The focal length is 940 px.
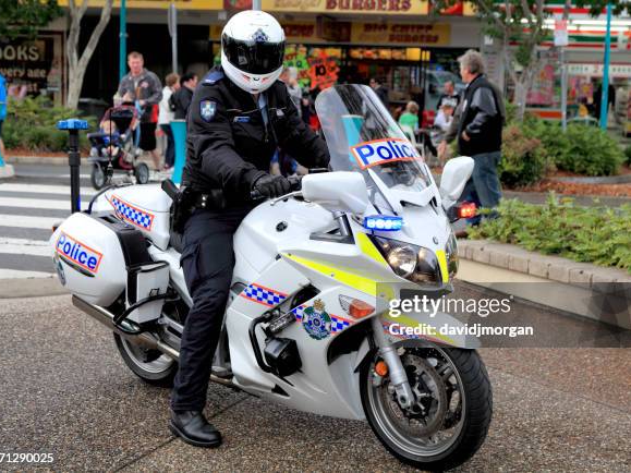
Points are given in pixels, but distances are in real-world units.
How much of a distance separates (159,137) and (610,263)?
13.9 m

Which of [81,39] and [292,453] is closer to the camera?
[292,453]

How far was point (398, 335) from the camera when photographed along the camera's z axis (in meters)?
3.79

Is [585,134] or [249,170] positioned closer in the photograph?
[249,170]

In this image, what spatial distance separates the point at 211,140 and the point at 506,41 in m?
16.2

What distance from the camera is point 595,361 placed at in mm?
5788

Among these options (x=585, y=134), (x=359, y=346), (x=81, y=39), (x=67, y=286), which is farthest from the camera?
(x=81, y=39)

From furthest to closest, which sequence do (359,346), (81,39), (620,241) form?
(81,39) → (620,241) → (359,346)

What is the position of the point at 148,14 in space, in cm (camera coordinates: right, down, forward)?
(-517, -688, 2913)

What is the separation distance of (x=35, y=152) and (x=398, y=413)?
54.2ft

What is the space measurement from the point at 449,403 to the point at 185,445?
49.7 inches

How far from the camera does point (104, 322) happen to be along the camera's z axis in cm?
487

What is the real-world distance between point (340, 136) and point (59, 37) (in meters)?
27.9

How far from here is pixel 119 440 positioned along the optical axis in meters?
4.34

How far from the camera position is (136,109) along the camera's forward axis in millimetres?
14931

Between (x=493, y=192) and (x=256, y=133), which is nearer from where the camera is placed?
(x=256, y=133)

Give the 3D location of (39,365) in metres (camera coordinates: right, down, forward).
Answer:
(-1.60, 0.75, 5.46)

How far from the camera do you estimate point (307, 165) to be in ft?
15.7

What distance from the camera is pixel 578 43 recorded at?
26.9 m

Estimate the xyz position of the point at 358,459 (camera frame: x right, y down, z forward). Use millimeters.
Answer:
(188, 984, 4144)

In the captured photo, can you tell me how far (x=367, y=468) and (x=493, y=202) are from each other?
6061mm

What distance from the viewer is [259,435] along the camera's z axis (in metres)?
4.44

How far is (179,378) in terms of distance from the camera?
14.3 ft
